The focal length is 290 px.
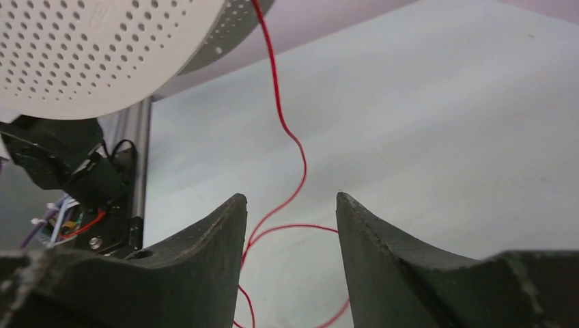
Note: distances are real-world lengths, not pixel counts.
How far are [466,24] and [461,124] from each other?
0.933 feet

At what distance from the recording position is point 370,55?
533mm

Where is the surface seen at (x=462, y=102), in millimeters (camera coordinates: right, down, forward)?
(229, -85, 392)

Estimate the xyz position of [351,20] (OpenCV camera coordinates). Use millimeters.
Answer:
(141, -340, 685)

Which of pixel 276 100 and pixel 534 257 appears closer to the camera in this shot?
pixel 534 257

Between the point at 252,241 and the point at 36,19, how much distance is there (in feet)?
0.86

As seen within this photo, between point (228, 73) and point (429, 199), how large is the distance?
1.556 ft

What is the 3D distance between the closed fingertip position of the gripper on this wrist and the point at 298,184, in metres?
0.21

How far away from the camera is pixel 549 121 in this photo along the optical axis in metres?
0.34

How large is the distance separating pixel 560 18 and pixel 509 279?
2.130 feet

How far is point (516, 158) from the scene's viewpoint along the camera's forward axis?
0.31 meters

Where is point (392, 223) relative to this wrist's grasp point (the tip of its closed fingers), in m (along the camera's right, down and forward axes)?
(0.102, 0.041, 0.146)

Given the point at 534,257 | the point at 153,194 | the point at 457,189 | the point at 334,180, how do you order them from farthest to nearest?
the point at 153,194
the point at 334,180
the point at 457,189
the point at 534,257

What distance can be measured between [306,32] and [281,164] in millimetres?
415

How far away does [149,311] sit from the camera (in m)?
0.06

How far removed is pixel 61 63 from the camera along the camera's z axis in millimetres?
101

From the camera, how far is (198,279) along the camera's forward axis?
0.242 feet

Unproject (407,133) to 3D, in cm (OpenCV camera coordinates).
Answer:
(14.8, -4.1, 37.6)

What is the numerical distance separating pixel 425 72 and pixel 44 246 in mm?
601

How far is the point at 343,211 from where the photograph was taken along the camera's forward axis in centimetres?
12.9

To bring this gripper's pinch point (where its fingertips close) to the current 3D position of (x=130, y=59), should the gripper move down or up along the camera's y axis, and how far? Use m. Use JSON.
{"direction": "up", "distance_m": 0.052}

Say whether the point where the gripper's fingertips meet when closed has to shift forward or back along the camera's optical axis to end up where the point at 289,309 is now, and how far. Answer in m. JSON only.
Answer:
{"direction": "forward", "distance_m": 0.113}

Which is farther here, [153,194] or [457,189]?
[153,194]

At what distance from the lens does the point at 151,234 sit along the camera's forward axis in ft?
1.19

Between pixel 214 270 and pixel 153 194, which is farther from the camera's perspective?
pixel 153 194

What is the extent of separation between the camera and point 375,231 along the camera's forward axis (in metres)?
0.09

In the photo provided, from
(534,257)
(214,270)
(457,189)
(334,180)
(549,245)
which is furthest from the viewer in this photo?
(334,180)
